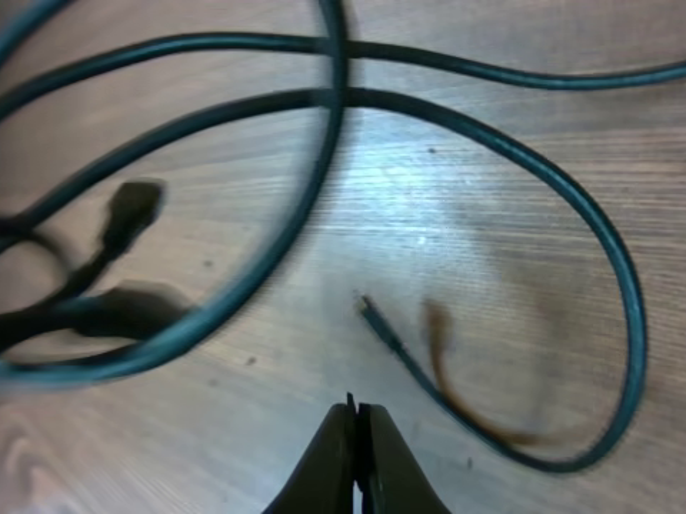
- range point (533, 79) to point (503, 490) (centimeters): 18
- farthest of point (533, 79) and point (366, 176): point (366, 176)
- point (628, 376) distance from lens (centimeters): 17
- depth to point (503, 490) (centimeters): 20
- farther target (point (72, 249), point (682, 391)): point (72, 249)
- point (365, 267) camera range (centimeters): 25
